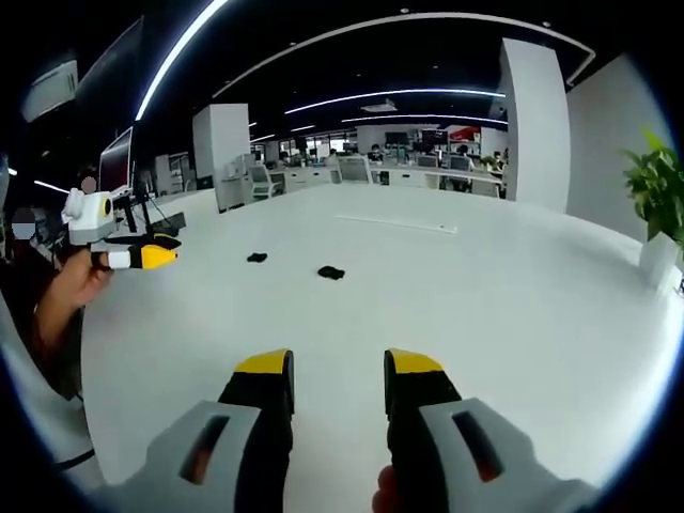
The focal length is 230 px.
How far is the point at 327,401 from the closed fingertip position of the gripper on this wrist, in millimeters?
49

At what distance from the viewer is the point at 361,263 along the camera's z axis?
0.313 meters

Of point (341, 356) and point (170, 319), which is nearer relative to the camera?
point (341, 356)

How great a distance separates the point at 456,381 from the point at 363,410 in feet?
0.236

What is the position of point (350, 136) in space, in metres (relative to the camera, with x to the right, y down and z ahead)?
(0.202, -2.941, 5.034)

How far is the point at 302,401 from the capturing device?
5.14 inches

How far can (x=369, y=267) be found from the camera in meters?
0.299

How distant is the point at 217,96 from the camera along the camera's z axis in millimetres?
3401

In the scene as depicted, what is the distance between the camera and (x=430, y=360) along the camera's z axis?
0.300 feet

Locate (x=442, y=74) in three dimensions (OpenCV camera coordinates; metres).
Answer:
(1.780, -3.187, 2.706)

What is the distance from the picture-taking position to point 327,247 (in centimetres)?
37.2

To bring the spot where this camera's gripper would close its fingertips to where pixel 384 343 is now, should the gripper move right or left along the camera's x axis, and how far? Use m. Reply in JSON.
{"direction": "right", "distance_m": 0.024}

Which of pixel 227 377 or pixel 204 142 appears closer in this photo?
pixel 227 377

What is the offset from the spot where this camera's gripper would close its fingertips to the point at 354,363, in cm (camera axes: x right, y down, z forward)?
(-0.2, 2.9, 3.3)

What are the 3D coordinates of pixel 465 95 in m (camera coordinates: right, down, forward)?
(2.661, -3.438, 3.400)

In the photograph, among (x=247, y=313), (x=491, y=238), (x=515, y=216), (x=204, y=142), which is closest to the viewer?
(x=247, y=313)

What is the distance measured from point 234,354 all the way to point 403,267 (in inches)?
8.95

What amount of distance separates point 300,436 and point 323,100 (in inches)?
224.16

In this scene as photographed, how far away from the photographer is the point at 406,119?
468.5cm

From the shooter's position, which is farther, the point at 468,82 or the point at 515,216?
the point at 468,82

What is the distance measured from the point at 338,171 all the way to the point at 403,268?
255.7 cm

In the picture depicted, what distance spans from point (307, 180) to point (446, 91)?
3418 mm

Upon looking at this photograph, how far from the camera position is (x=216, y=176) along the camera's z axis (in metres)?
4.047

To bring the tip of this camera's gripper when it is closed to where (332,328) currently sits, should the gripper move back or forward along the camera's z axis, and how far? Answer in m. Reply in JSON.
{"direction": "forward", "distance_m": 0.071}

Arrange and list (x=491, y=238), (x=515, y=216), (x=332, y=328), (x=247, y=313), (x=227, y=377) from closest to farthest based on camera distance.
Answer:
(x=227, y=377) → (x=332, y=328) → (x=247, y=313) → (x=491, y=238) → (x=515, y=216)

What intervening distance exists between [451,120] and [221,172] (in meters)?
5.482

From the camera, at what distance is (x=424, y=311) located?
0.691 ft
